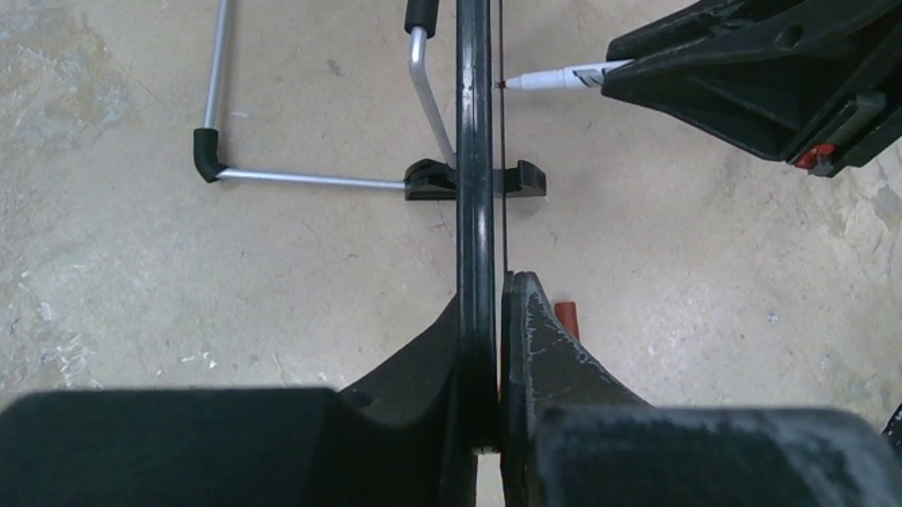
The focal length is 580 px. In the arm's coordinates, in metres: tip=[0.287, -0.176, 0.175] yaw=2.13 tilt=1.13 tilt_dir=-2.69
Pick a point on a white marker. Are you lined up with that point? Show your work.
White marker: at (581, 76)
Where the gripper would land, going straight down: (450, 316)
Error right in the picture ≈ 0.044 m
Error up in the picture ≈ 0.097 m
Picture right, in the arm's axes = (cos(yaw), sin(yaw)) = (cos(2.13), sin(2.13)) = (-0.531, 0.848)
Picture up, in the arm's axes = (-sin(yaw), cos(yaw)) = (-0.848, -0.531)
Move = error right · picture right + error up · picture up = 0.044 · (-0.531, 0.848) + 0.097 · (-0.848, -0.531) = (-0.106, -0.014) m
Target = tip + move = (0.287, -0.176) + (-0.106, -0.014) = (0.181, -0.190) m
Length of the move = √((-0.106)² + (-0.014)²) = 0.107 m
Lined up (within 0.02 m)? 0.107 ≥ 0.02, so no
